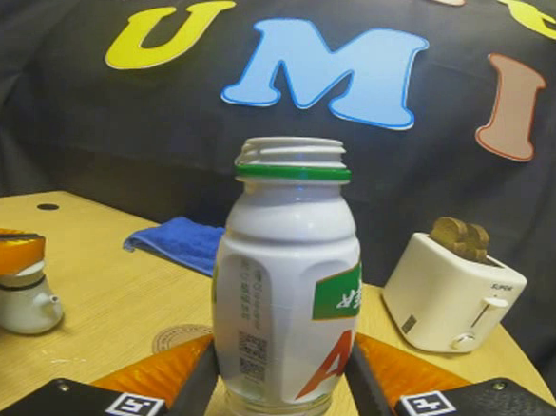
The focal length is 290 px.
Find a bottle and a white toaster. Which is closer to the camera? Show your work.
Bottle: at (288, 261), depth ≈ 9.0 cm
White toaster: at (449, 293), depth ≈ 28.2 cm
Comparison: 9.0 < 28.2
Closer: bottle
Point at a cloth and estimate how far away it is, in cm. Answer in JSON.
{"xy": [182, 240], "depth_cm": 46.4}
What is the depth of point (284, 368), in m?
0.103
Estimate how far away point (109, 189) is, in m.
0.600
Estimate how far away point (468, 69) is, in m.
0.337
